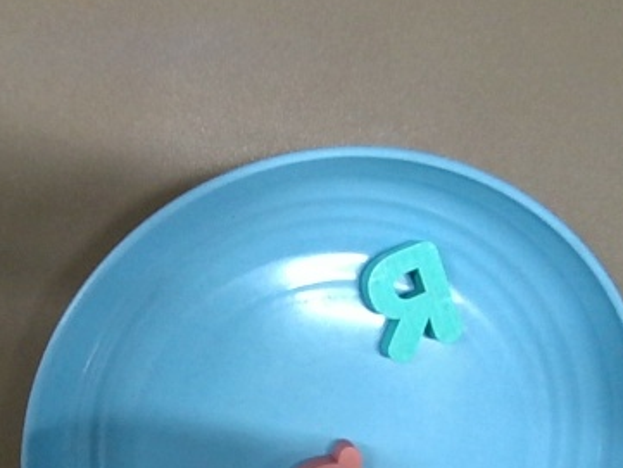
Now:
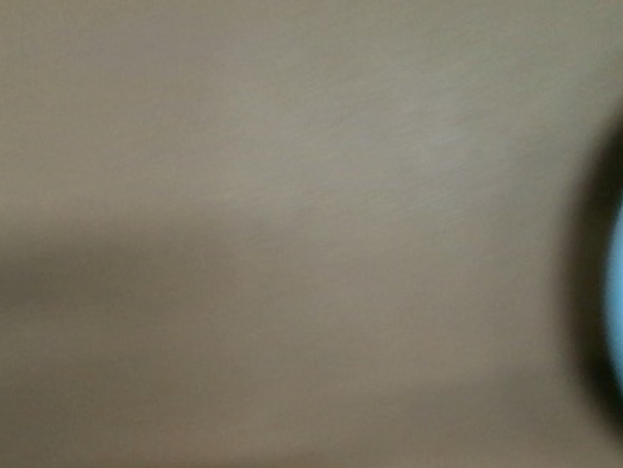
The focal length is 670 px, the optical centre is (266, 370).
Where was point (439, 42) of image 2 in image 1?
out of view
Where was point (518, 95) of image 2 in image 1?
[21, 141]
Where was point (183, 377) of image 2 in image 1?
out of view
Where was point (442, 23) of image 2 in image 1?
out of view
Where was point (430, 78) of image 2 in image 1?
out of view
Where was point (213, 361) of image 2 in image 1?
out of view
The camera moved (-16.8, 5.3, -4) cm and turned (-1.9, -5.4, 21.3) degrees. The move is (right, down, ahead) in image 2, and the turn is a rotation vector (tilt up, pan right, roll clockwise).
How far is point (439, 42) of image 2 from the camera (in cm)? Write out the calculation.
Same point in image 1: out of view, so can't triangulate
Estimated depth ≈ 23.7 cm
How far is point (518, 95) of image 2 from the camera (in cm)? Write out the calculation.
Same point in image 1: (21, 141)
Lens distortion: small
With the camera's turn undone = (21, 141) rotated by (1.9, 5.4, -21.3) degrees = (19, 216)
Shift in x = 19 − 518 = -499 px
Pixels from centre = 19 − 266 = -247 px
Depth = (focal length × move right − pixels from centre × move ahead) ÷ shift = (670 × (-16.8) − (-247) × (-4)) ÷ (-499) = (-11256 − 988) ÷ (-499) = -12244 ÷ (-499) = 24.5 cm
